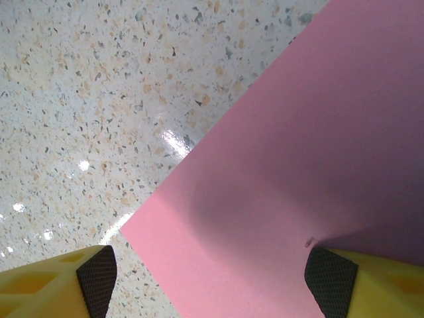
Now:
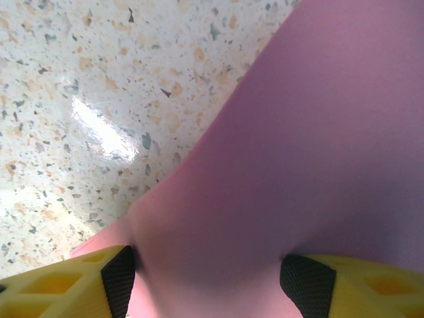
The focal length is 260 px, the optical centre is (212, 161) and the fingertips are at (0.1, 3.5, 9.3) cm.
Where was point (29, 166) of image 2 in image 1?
[114, 165]
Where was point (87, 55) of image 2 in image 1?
[148, 83]
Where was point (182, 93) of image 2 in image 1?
[209, 101]
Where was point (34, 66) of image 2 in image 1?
[118, 94]
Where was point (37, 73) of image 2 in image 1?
[120, 99]
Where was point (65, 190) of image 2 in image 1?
[135, 182]
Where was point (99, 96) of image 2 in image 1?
[155, 110]
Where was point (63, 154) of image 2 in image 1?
[133, 154]
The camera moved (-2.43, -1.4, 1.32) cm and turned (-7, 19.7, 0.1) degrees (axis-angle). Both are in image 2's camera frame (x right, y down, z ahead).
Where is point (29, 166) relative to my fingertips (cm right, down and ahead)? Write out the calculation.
Match in image 1: (114, 165)
Lens distortion: small
Corrected for the turn = (114, 165) rotated by (7, -19.7, -0.1) degrees = (-10, 130)
Parallax in x = -10 - 29 = -39 px
Pixels from centre = -10 - 212 = -222 px
Depth = (focal length * move right - pixels from centre * move ahead) / parallax = (260 * (-2.43) - (-222) * 1.32) / (-39) = (-631.8 - (-293.04)) / (-39) = -338.76 / (-39) = 8.7 cm
Right of the camera = (x - centre x) * depth / focal length = (29 - 212) * 8.7 / 260 = -6.1 cm
Down from the camera = (y - centre y) * depth / focal length = (166 - 161) * 8.7 / 260 = 0.2 cm
Offset = (right, down, depth) - fingertips = (-6.1, 0.2, 8.7) - (0.1, 3.5, 9.3) = (-6.2, -3.3, -0.6) cm
Between the fingers? no
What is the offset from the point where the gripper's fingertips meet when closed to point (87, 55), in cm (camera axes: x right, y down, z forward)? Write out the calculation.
Match in image 1: (148, 83)
Lens distortion: small
Corrected for the turn = (148, 83) rotated by (7, -19.7, -0.1) degrees = (33, 30)
Parallax in x = 33 - 87 = -54 px
Pixels from centre = 33 - 212 = -179 px
Depth = (focal length * move right - pixels from centre * move ahead) / parallax = (260 * (-2.43) - (-179) * 1.32) / (-54) = (-631.8 - (-236.28)) / (-54) = -395.52 / (-54) = 7.3 cm
Right of the camera = (x - centre x) * depth / focal length = (87 - 212) * 7.3 / 260 = -3.5 cm
Down from the camera = (y - centre y) * depth / focal length = (55 - 161) * 7.3 / 260 = -3.0 cm
Offset = (right, down, depth) - fingertips = (-3.5, -3.0, 7.3) - (0.1, 3.5, 9.3) = (-3.6, -6.5, -2.0) cm
Between the fingers? no
